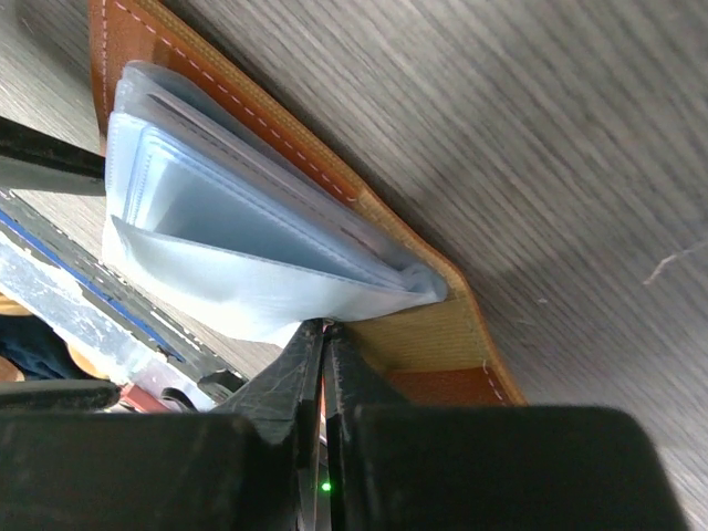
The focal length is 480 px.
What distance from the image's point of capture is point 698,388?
89mm

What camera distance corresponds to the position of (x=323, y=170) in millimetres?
91

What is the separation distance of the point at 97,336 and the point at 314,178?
462 mm

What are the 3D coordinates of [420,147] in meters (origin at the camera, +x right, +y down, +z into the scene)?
(0.011, -0.019, 0.079)

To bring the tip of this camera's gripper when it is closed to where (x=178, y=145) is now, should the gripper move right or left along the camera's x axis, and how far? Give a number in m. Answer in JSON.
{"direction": "left", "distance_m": 0.021}

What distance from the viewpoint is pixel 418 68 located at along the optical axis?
0.223 feet

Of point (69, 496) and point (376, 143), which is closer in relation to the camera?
point (69, 496)

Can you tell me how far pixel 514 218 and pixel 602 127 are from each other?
0.071 ft

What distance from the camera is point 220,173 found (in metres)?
0.086

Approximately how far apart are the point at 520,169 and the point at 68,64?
11.0 cm

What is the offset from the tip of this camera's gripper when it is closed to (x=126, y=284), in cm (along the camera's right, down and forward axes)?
(-11.5, -0.9, 10.8)

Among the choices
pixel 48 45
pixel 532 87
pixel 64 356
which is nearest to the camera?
pixel 532 87

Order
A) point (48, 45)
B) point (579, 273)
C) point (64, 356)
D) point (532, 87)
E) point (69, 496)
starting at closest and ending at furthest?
point (69, 496), point (532, 87), point (579, 273), point (48, 45), point (64, 356)

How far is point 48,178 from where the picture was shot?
11.7 cm

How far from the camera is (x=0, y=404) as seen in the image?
0.101m

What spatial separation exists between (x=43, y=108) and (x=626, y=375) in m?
0.171

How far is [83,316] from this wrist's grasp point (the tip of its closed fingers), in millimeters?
352

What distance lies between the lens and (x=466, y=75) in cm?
6.5

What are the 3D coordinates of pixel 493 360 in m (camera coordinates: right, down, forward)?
(0.030, 0.021, 0.106)

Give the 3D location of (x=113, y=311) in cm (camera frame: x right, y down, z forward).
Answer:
(-16.5, 3.1, 31.9)

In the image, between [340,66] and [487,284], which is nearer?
[340,66]

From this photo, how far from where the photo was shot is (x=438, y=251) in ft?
0.319

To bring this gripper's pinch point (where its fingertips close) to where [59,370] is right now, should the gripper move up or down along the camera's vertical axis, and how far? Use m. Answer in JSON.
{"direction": "down", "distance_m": 0.188}

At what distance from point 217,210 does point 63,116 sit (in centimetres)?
8.4

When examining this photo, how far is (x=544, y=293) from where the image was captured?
9.1cm

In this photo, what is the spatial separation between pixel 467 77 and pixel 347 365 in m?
0.061

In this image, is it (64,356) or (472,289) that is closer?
(472,289)
